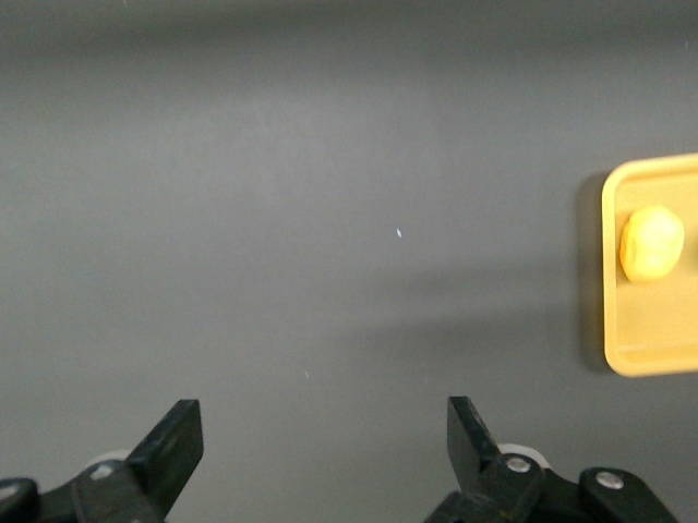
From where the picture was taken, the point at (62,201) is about 54 cm away.
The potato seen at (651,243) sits 48 cm from the camera.
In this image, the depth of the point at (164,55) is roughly 51 cm.
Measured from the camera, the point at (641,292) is 53 cm away.
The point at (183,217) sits 54 cm from the camera.
